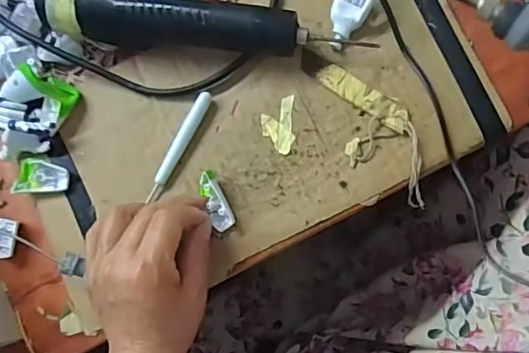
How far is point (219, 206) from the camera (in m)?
0.39
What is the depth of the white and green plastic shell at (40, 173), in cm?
41.2
